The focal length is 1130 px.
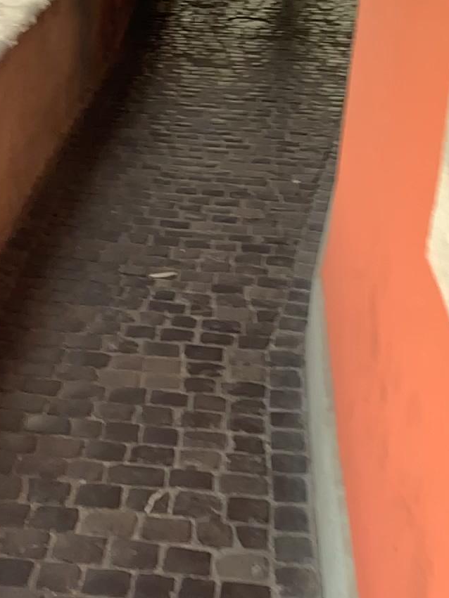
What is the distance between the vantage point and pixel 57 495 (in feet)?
7.95

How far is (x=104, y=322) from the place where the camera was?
3219 mm

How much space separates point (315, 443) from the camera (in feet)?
8.77

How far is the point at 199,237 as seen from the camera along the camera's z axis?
388cm

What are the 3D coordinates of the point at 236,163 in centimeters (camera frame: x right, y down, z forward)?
(5, -55, 467)

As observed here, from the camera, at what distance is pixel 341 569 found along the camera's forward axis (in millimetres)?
2015

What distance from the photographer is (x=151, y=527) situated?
2.35m

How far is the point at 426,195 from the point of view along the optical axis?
1.80 meters

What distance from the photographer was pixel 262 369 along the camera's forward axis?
9.86 feet

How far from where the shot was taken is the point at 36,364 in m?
2.95
